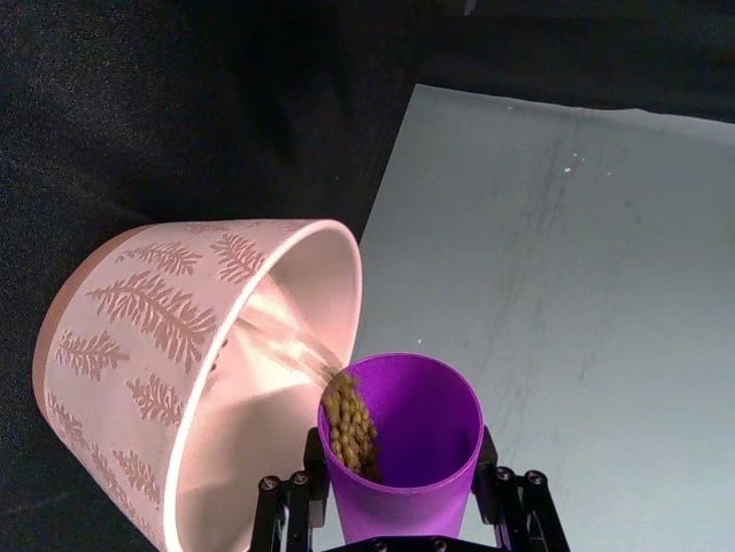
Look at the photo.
depth order the surface at (185, 179) vs the surface at (434, 158) - farther	The surface at (434, 158)
distance between the surface at (677, 156) and the surface at (186, 69)	29.1 in
the surface at (185, 179) to the surface at (39, 415) straight line	4.3 in
